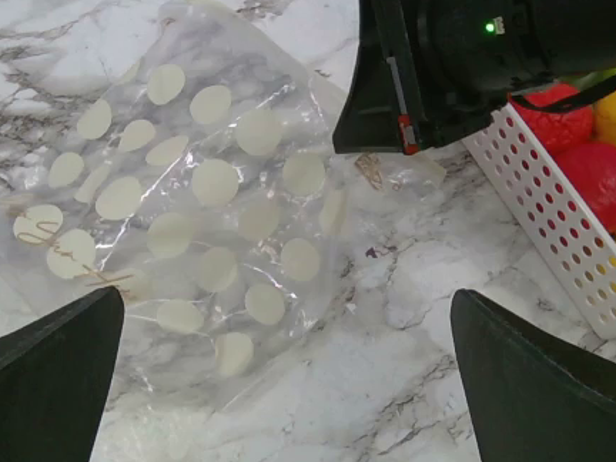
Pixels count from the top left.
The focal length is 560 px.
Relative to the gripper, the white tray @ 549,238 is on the right.
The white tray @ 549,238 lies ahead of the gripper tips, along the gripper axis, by 17.9 centimeters.
